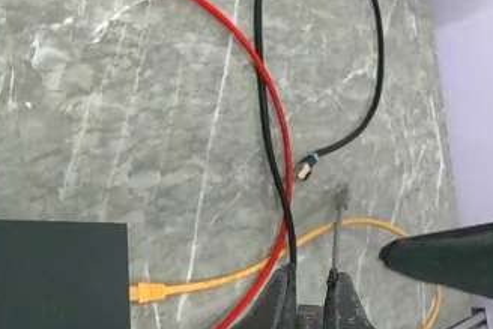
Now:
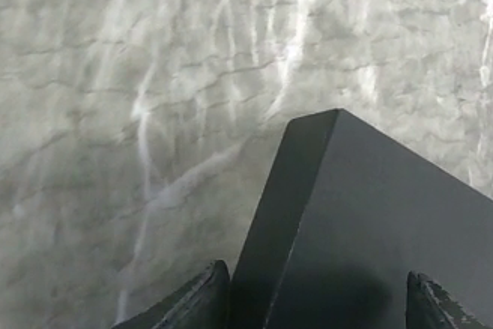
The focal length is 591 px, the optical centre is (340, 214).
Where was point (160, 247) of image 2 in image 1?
out of view
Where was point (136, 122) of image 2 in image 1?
out of view
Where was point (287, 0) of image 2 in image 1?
out of view
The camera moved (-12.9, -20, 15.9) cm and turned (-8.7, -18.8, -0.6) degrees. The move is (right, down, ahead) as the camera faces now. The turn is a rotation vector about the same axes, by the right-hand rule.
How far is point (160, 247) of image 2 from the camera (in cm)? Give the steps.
In image 1: out of view, so can't triangulate
Depth: about 14.5 cm
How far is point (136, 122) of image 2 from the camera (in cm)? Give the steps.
In image 1: out of view, so can't triangulate
Depth: about 14.1 cm
